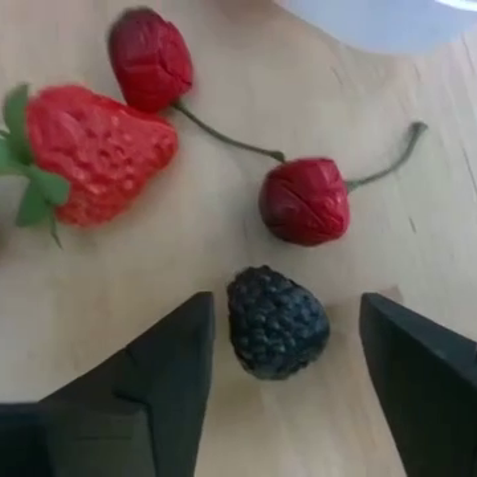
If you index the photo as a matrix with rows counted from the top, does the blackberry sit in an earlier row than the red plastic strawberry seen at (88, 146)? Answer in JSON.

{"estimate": "no"}

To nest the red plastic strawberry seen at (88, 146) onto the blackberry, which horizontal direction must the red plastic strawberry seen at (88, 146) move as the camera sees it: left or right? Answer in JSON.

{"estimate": "right"}

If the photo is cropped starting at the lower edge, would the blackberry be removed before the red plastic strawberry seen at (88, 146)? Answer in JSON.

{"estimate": "yes"}

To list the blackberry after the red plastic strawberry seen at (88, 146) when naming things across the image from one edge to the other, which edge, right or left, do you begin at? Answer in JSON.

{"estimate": "left"}

